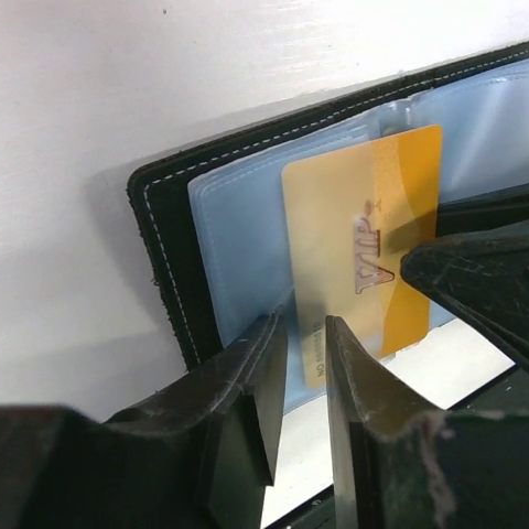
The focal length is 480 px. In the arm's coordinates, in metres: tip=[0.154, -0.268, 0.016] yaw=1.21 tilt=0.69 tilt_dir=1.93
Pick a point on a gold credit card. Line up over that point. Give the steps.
Gold credit card: at (360, 190)
Spot straight below the gripper: (297, 319)
Error right in the image ≈ 0.020 m
Error up in the image ≈ 0.040 m
Image right, in the arm's axes = (cos(yaw), sin(yaw)) = (cos(1.21), sin(1.21)) = (0.353, 0.936)
Image up, in the arm's axes = (-sin(yaw), cos(yaw)) = (-0.936, 0.353)
Move = error right × image right + error up × image up = 0.020 × (0.353, 0.936) + 0.040 × (-0.936, 0.353) = (-0.030, 0.033) m
Goal = tip + move = (0.154, -0.268) + (-0.030, 0.033) = (0.124, -0.235) m
Distance to move = √((-0.030)² + 0.033²) = 0.045 m
Lined up already (within 0.02 m)? 0.045 ≥ 0.02, so no
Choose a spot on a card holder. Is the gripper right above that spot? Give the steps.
Card holder: at (165, 208)
Spot straight below the gripper: (297, 319)
Error right in the image ≈ -0.035 m
Error up in the image ≈ 0.042 m
Image right, in the arm's axes = (cos(yaw), sin(yaw)) = (cos(1.21), sin(1.21)) = (0.353, 0.936)
Image up, in the arm's axes = (-sin(yaw), cos(yaw)) = (-0.936, 0.353)
Move = error right × image right + error up × image up = -0.035 × (0.353, 0.936) + 0.042 × (-0.936, 0.353) = (-0.052, -0.018) m
Goal = tip + move = (0.154, -0.268) + (-0.052, -0.018) = (0.102, -0.286) m
Distance to move = √((-0.052)² + (-0.018)²) = 0.055 m
Lined up (within 0.02 m)? 0.055 ≥ 0.02, so no
